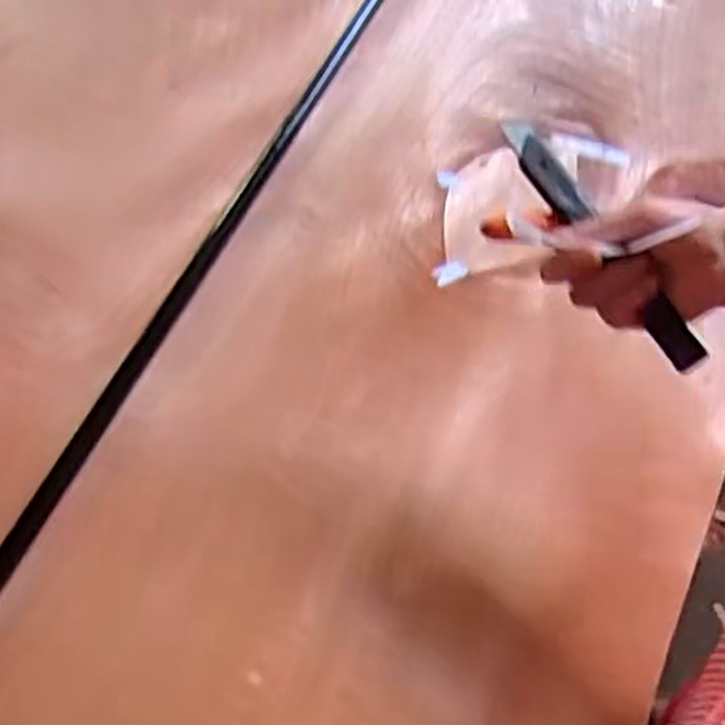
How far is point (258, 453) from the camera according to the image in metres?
0.628

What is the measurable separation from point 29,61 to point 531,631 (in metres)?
0.654

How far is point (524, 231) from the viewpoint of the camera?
0.519 meters

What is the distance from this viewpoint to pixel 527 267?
26.90 inches

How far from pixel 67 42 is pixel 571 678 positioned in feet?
2.209

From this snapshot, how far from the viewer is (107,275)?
69.3 centimetres

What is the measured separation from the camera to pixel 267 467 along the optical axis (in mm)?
625

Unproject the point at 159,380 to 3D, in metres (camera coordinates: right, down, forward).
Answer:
(-0.146, 0.013, 0.653)

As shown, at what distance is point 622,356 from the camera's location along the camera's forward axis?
2.137 ft

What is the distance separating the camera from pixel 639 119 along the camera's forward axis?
30.05 inches

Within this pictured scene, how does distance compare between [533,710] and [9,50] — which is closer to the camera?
[533,710]

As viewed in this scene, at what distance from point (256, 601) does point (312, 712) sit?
7.5cm

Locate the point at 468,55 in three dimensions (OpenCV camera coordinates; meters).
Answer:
(0.091, -0.262, 0.773)

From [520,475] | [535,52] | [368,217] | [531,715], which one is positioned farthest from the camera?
[535,52]

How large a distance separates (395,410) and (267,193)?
0.211 m

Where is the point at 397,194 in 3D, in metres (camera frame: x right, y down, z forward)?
(0.028, -0.134, 0.724)

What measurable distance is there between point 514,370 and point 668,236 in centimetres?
18.9

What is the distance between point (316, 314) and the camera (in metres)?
0.676

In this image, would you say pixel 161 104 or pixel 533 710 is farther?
pixel 161 104

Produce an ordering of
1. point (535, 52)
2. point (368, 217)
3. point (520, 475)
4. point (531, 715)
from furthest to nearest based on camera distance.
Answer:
point (535, 52), point (368, 217), point (520, 475), point (531, 715)

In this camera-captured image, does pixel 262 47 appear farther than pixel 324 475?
Yes

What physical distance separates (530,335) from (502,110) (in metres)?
0.222

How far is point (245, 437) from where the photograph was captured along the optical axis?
0.633m
